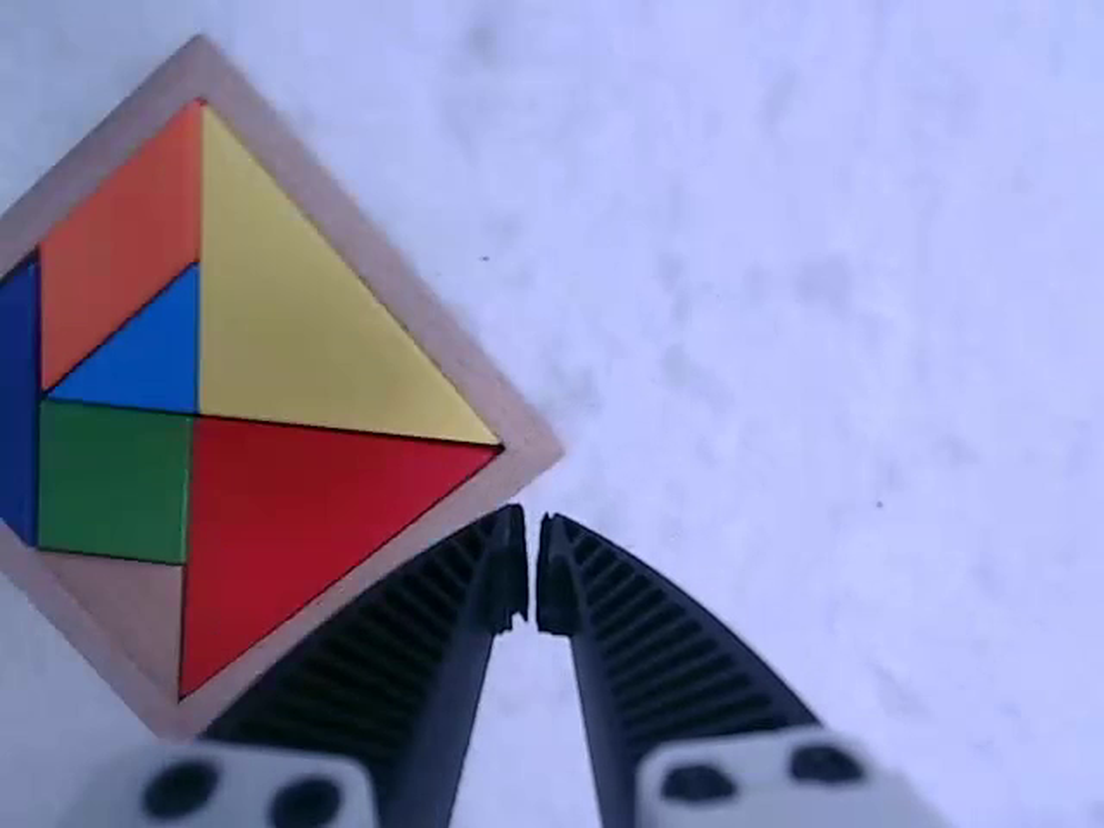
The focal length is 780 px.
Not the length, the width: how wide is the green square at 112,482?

Somewhere near 3.3 centimetres.

